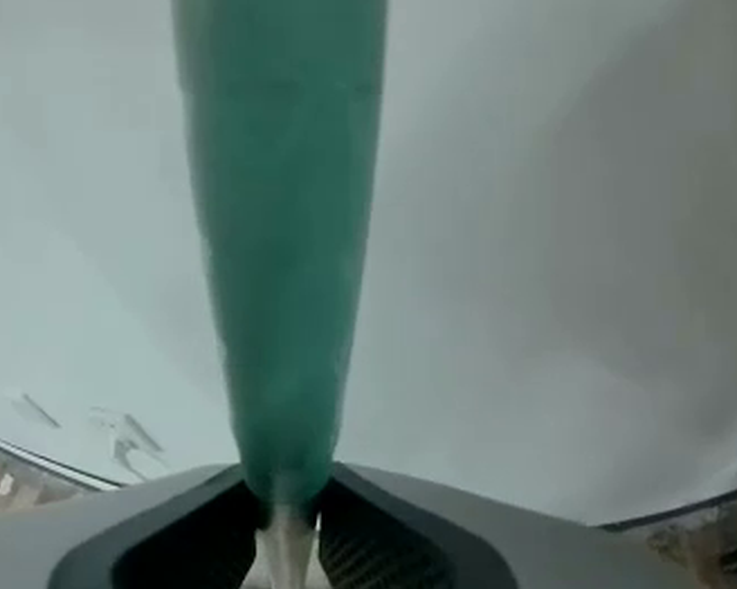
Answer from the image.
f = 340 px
Which one is more distant from the lens: the point at (88, 64) or the point at (140, 275)? Reply in plain English.
The point at (140, 275), I'd say.
I need to know which is nearer the camera, the point at (131, 7) or the point at (75, 180). Reply in plain English.
That's the point at (131, 7).
Out of the point at (187, 414) and the point at (432, 171), which is closer in? Reply in plain English.
The point at (432, 171), it seems.
Compute the norm of the vector from the point at (187, 414) to the point at (131, 7). Reply in plain English.
Close to 33.5 centimetres.
What distance is the point at (115, 426) from the camera at? Reply in plain English.
Looks like 33.3 centimetres.
Could you tell me how far apart the point at (75, 180) and the point at (432, 171) really are? Reply in plain English.
Straight line: 21.2 centimetres.
